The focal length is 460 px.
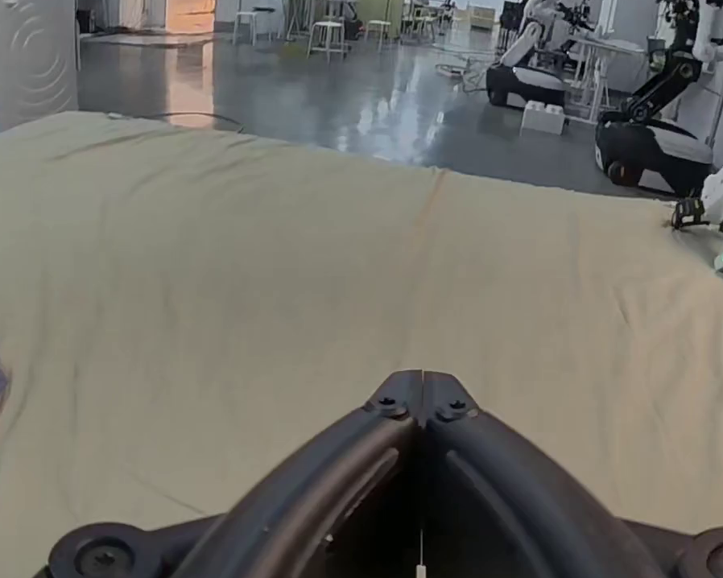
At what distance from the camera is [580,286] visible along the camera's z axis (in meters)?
0.579

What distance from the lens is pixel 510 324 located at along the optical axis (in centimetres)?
51.5

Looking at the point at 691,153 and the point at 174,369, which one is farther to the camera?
the point at 691,153

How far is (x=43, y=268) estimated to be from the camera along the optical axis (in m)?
0.512

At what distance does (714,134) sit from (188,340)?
357.6 cm

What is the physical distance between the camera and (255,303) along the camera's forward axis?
514 mm

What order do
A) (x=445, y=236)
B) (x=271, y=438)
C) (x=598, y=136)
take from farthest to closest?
1. (x=598, y=136)
2. (x=445, y=236)
3. (x=271, y=438)

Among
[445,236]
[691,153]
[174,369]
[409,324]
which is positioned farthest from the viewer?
[691,153]

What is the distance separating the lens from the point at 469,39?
5.421 meters

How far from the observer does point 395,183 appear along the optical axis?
0.832m

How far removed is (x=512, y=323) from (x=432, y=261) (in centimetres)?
15.2

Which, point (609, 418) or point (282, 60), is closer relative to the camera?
point (609, 418)

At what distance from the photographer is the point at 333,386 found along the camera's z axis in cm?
42.8

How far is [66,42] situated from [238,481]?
2744 mm

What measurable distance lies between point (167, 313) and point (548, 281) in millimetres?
479

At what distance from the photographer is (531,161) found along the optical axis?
2.501 m

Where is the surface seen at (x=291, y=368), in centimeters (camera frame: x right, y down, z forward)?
(-6.7, 7.8, 44.2)

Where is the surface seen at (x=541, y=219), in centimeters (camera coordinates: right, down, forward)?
(31.2, -11.4, 74.7)

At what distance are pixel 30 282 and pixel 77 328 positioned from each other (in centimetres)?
12.4

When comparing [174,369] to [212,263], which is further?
[212,263]

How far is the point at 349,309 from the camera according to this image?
20.56 inches

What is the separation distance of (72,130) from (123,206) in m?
0.485

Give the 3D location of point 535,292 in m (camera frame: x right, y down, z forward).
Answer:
(0.224, 0.011, 0.567)
